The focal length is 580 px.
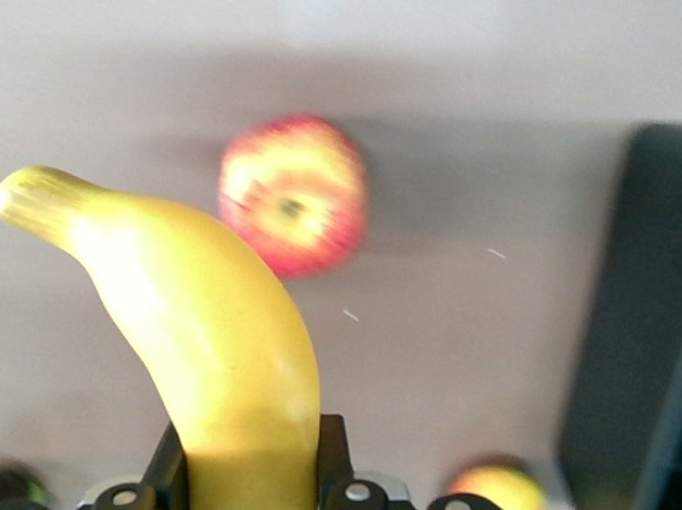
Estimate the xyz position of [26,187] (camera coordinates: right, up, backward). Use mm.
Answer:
(-80, 17, -141)

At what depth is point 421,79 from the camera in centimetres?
28.8

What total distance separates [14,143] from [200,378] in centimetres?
23.3

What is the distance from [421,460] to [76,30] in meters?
0.325

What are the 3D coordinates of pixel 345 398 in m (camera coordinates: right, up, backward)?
(0.002, -0.089, -0.365)

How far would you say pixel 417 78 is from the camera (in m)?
0.287

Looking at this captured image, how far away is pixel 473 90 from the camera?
0.291m

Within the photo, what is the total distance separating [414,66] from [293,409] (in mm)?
202

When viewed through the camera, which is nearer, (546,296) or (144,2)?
(144,2)

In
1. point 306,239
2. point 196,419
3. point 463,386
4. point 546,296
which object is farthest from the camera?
point 463,386

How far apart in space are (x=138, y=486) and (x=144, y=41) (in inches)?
8.90

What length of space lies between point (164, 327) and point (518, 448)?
31.4cm

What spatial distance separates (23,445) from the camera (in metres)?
0.377

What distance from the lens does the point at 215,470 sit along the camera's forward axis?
0.441ft

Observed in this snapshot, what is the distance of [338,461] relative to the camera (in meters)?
0.135

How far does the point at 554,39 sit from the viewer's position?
0.924 ft

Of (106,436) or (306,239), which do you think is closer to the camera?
(306,239)

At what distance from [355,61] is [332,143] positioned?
5.7cm

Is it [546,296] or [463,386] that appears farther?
[463,386]

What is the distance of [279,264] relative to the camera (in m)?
0.262

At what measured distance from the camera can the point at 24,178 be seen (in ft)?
0.469

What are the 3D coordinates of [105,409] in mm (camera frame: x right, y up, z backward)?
(-153, -100, -366)

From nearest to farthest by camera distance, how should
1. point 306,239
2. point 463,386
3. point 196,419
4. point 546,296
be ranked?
point 196,419 < point 306,239 < point 546,296 < point 463,386
